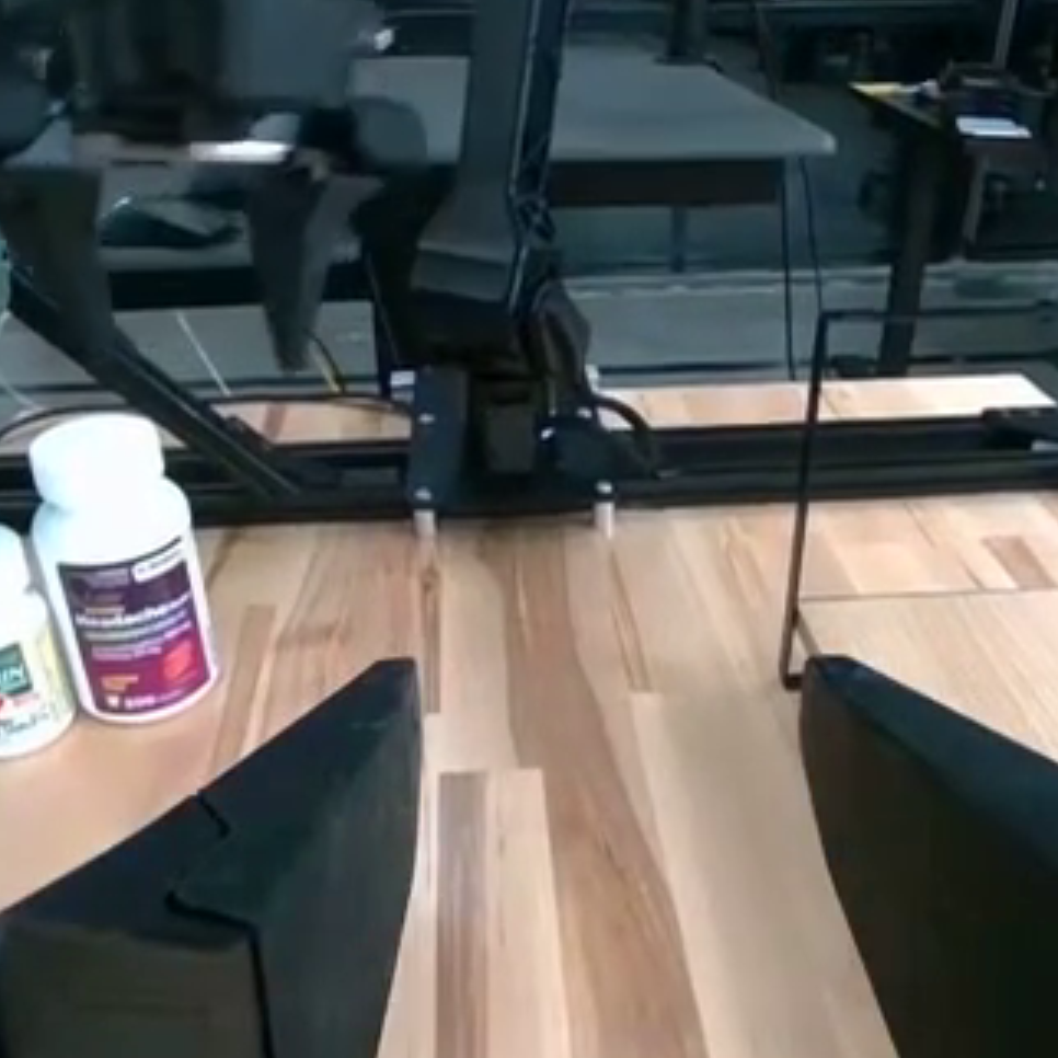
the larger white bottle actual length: 136 mm
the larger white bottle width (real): 62 mm
